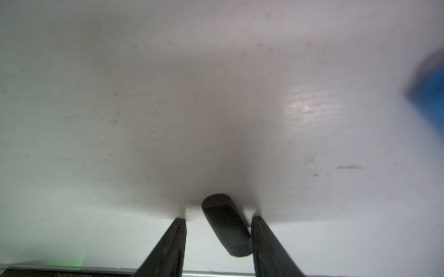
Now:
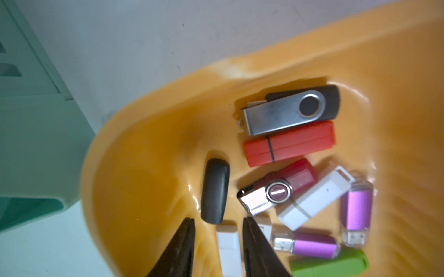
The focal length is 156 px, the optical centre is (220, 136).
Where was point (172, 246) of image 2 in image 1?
on the gripper
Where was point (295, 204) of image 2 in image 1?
out of view
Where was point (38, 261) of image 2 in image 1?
out of view
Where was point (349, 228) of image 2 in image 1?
out of view
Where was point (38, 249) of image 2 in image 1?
out of view
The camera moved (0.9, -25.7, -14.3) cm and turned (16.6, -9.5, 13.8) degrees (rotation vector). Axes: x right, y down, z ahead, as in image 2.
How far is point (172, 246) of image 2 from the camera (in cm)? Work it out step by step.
In image 1: it moves with the camera, so can't triangulate
Depth ≈ 7.0 cm
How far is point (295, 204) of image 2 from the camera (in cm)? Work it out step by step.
In image 1: out of view, so can't triangulate
Depth ≈ 11.2 cm
